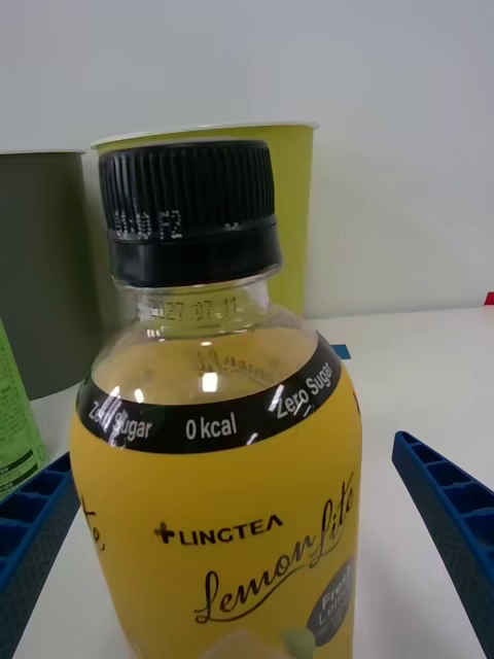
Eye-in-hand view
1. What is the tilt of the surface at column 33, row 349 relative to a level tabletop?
84°.
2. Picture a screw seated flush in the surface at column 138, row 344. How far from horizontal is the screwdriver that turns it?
52°.
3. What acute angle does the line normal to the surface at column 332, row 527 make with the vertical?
89°.
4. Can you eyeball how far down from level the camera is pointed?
23°.
